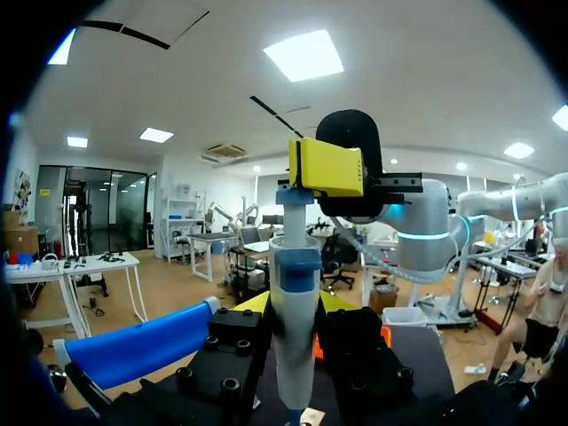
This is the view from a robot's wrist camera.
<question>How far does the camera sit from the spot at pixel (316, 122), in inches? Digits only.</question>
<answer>103.7</answer>
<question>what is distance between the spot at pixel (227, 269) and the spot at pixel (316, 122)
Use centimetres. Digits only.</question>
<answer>292.9</answer>
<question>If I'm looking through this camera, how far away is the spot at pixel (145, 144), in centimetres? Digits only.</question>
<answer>291.7</answer>
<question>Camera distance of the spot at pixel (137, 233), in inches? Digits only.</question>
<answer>167.4</answer>
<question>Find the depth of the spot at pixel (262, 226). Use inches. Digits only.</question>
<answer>242.0</answer>
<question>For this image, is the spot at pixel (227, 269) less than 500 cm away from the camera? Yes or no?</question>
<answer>Yes.</answer>
